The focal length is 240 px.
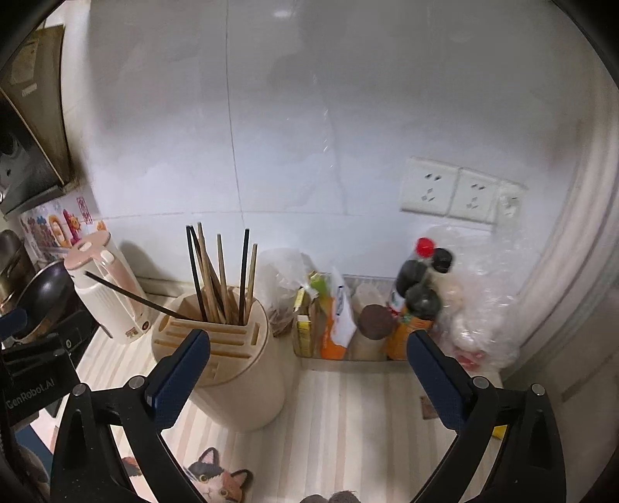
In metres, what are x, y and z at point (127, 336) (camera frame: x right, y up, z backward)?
(-0.424, -0.171, -0.419)

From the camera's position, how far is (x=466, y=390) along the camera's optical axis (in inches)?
2.53

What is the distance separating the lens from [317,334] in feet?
1.292

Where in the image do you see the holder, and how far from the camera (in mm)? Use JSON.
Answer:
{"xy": [233, 366], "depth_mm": 214}

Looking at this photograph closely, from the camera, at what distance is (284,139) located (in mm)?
316

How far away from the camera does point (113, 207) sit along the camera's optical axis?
1.327ft

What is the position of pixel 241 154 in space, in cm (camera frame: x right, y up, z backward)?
(-10.5, 16.8, -33.5)

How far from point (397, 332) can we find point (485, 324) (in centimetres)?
16.0

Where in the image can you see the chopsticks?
(222, 279)

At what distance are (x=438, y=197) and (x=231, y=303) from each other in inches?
14.11

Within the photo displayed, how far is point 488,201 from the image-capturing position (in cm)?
32.8

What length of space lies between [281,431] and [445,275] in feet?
1.160

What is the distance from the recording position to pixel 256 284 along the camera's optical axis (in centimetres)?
48.7

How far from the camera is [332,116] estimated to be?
0.288 metres

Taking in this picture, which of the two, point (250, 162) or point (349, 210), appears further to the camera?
point (349, 210)

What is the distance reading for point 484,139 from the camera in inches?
10.46

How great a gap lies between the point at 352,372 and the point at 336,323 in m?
0.143

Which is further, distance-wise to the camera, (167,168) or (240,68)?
(167,168)

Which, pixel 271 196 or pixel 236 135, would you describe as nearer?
pixel 236 135
